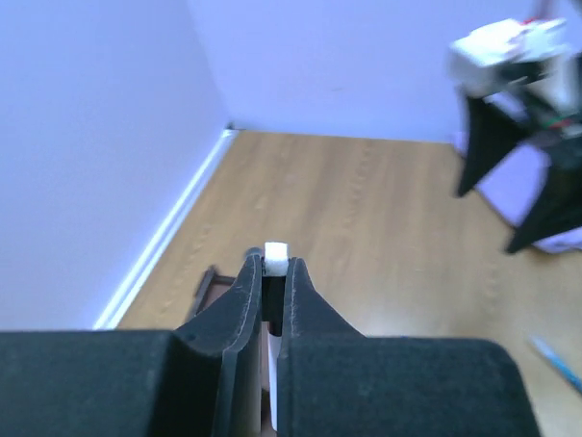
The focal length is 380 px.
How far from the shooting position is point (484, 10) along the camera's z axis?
55.2 cm

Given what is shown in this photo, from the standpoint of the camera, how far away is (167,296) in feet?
1.940

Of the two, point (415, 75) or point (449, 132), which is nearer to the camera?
point (415, 75)

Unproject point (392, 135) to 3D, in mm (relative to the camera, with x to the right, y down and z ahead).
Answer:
(208, -171, 772)

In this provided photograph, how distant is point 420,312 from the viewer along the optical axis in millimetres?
491

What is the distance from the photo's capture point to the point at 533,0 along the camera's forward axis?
0.524m

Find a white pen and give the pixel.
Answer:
(275,252)

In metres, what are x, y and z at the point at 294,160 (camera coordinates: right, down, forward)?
(0.008, -0.114, 0.738)

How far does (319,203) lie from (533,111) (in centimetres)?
40.9

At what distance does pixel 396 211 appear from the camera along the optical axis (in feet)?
1.990

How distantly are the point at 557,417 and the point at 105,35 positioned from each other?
0.740 metres

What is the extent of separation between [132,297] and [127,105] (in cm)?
30.7

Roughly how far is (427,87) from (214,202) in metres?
0.442

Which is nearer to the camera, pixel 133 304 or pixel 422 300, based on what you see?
pixel 422 300

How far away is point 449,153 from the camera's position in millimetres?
663

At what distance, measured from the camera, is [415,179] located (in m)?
0.641

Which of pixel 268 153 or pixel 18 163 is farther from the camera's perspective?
pixel 268 153

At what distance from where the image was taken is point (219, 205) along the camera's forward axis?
0.700 m
